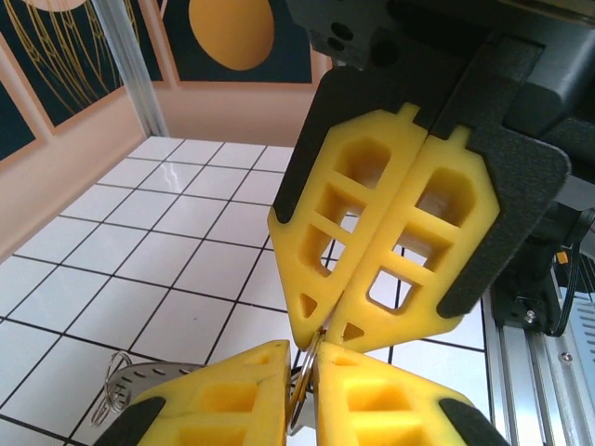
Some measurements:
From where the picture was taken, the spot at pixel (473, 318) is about 17.1 in away.
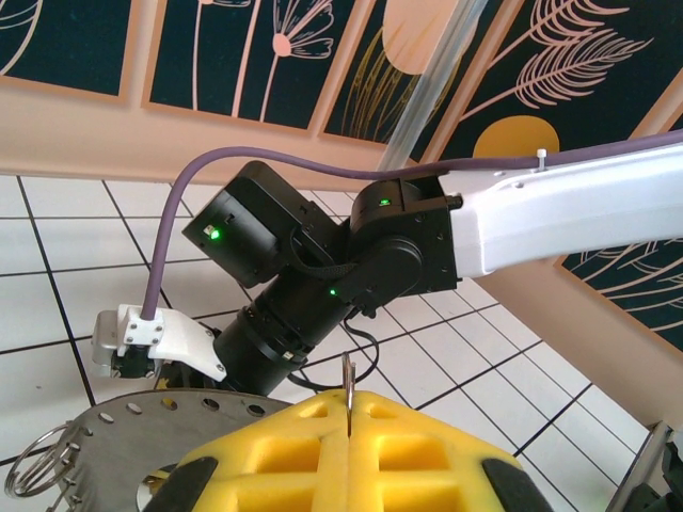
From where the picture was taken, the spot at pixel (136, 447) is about 7.8 in away.
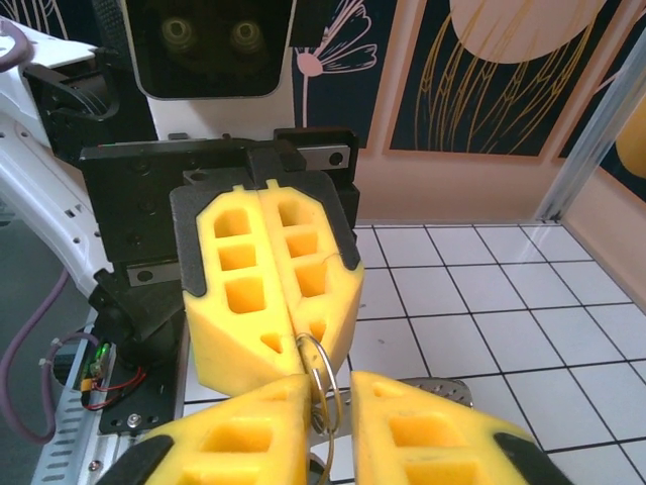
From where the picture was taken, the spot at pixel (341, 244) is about 4.7 in away.
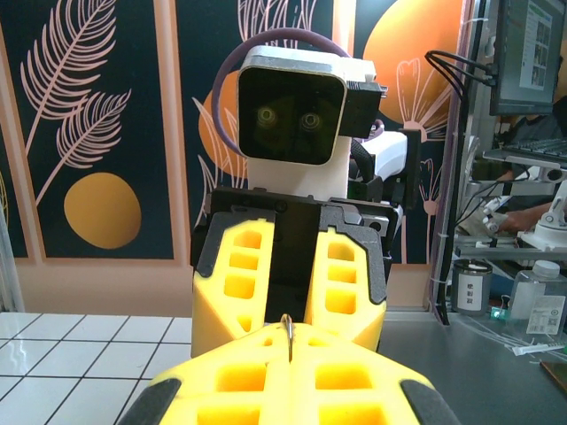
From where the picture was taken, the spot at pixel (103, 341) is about 27.4 in away.
